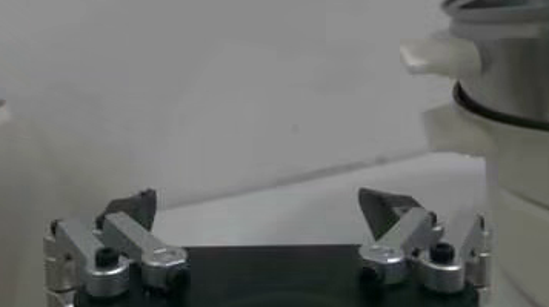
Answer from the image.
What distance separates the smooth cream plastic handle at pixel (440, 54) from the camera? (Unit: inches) ~13.5in
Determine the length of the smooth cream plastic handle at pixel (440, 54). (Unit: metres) ~0.052m
